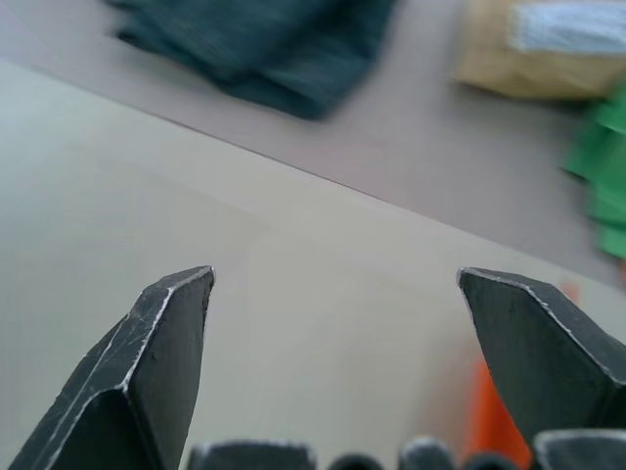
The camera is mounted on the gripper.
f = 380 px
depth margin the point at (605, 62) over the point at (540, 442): 10 inches
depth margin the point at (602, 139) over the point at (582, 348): 9 inches
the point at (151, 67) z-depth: 13 inches
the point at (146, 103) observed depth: 12 inches
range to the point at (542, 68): 13 inches
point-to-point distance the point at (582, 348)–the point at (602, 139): 12 inches
